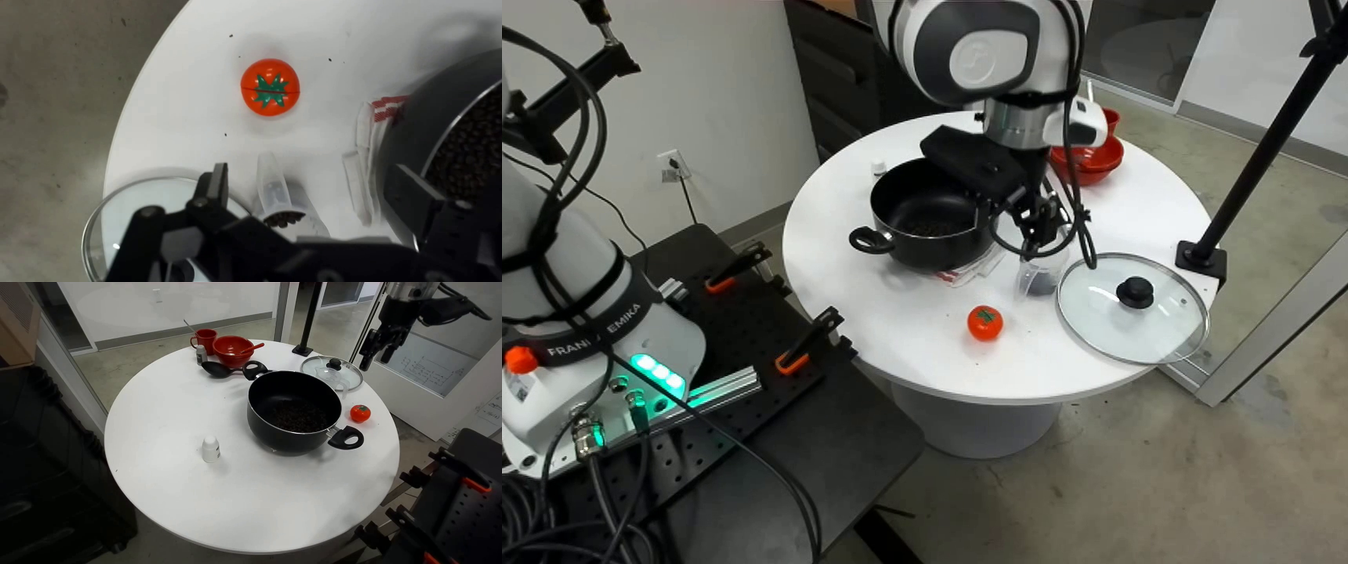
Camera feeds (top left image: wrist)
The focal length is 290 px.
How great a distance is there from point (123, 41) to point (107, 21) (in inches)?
3.25

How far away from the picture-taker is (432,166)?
0.321 metres

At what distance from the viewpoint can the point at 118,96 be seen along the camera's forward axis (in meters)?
1.102

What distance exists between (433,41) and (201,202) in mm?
310

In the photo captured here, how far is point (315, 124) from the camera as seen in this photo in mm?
333

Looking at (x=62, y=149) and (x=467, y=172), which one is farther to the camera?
(x=62, y=149)

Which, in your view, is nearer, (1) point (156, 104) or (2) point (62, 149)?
(1) point (156, 104)

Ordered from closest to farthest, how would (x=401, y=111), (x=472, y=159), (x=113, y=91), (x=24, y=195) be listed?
(x=401, y=111) → (x=472, y=159) → (x=113, y=91) → (x=24, y=195)

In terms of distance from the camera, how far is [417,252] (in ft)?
0.279

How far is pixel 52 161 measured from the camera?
3.864 ft

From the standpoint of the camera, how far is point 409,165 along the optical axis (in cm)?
24.1

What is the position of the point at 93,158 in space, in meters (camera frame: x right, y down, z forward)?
(-0.640, 0.069, 1.171)

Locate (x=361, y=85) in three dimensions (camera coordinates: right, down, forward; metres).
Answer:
(0.121, -0.063, 0.318)

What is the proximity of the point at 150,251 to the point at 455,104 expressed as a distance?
0.776 feet

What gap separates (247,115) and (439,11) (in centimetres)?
22.4

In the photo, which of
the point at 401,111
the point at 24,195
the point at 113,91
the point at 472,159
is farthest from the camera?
the point at 24,195

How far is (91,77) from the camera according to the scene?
42.68 inches

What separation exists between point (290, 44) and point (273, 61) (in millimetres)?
37

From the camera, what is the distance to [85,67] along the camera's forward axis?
3.525 ft

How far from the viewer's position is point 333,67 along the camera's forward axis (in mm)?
313

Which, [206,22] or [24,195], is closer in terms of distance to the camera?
[206,22]

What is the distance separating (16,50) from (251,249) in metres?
1.355

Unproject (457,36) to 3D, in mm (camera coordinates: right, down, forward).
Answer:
(214, -109, 299)
